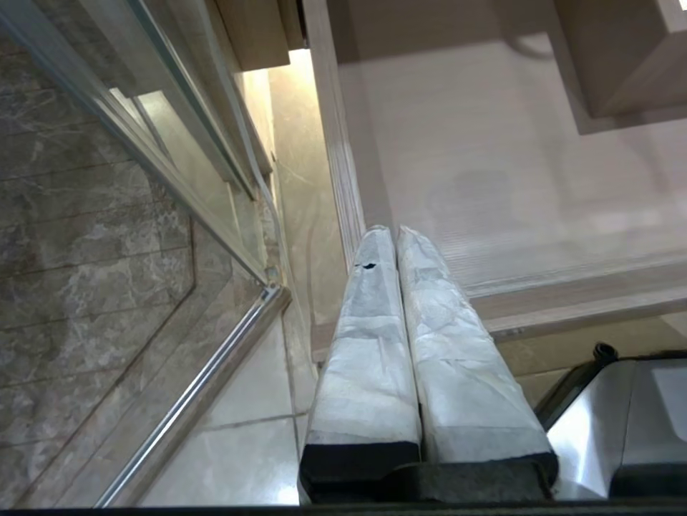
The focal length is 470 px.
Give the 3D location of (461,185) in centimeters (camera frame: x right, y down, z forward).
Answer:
(10.1, -6.3, 39.8)

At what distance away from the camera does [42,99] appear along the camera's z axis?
66.7cm

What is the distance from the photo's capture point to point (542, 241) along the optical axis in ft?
1.264

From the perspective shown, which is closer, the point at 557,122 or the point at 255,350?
the point at 557,122

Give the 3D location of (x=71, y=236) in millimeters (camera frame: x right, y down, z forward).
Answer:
(-355, -28, 607)

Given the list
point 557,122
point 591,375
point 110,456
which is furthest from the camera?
point 110,456

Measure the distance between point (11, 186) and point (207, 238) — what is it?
11.05 inches

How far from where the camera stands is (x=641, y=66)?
0.340 metres

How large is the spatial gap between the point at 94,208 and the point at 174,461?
1.115 feet

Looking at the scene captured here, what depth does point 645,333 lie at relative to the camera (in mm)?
569

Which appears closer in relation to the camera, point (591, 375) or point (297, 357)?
point (591, 375)

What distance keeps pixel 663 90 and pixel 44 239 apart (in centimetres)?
70.3

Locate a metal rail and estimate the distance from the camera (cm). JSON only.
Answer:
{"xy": [188, 398], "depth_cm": 54.4}

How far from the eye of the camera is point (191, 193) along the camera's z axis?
0.342 meters

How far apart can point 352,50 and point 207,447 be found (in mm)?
463

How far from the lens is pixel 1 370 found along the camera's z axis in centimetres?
56.2

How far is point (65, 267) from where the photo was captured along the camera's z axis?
59.5cm

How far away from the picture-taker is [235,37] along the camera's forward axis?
0.441 meters
